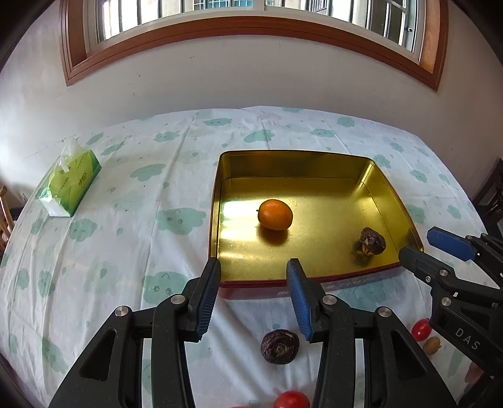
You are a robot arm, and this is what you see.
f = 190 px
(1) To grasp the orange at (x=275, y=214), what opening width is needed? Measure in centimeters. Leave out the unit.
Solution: 4.0
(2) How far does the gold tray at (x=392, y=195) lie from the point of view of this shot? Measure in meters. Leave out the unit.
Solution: 0.214
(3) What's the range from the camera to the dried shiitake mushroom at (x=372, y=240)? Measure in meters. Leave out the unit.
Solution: 0.191
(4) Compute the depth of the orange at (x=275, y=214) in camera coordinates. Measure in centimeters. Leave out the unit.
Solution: 20.6
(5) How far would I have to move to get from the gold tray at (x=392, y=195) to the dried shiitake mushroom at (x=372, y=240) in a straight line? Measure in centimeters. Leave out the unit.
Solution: 8.1
